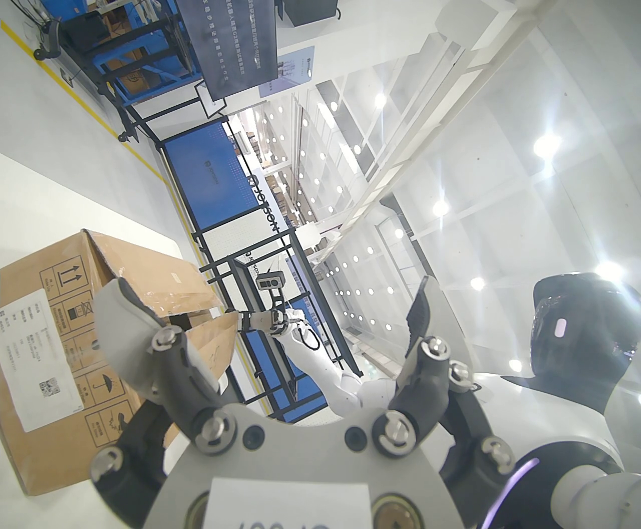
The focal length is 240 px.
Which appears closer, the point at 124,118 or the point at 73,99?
the point at 73,99

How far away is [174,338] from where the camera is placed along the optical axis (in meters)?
0.077

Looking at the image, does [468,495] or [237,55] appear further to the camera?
[237,55]

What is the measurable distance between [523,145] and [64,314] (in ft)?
18.451

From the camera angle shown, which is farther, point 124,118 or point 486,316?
point 486,316

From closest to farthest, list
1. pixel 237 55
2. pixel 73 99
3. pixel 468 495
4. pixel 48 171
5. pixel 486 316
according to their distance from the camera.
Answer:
pixel 468 495, pixel 48 171, pixel 73 99, pixel 237 55, pixel 486 316

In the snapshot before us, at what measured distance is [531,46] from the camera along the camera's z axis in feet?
10.979

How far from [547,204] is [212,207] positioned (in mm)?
5132

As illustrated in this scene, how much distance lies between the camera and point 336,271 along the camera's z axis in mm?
6994

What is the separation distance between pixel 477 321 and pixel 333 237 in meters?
3.910

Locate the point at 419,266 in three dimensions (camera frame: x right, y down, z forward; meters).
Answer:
(2.628, -0.059, 5.539)

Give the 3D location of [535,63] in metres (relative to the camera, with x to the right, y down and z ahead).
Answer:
(3.634, -3.248, 3.341)

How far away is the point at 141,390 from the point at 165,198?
342.7cm

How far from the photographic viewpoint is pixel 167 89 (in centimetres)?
260.0

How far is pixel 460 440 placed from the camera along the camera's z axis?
6.9cm

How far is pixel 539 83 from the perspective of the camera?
3358mm

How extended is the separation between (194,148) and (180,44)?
5.250 ft

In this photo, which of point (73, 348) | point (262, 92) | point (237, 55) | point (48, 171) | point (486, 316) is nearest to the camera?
point (73, 348)

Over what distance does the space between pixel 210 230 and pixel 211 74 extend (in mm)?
1820

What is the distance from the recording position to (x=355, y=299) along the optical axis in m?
7.038

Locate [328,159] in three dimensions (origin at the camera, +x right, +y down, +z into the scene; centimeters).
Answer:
(52.4, -262.1, 571.9)

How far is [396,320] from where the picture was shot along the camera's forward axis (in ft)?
21.890

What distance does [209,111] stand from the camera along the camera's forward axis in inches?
112.57
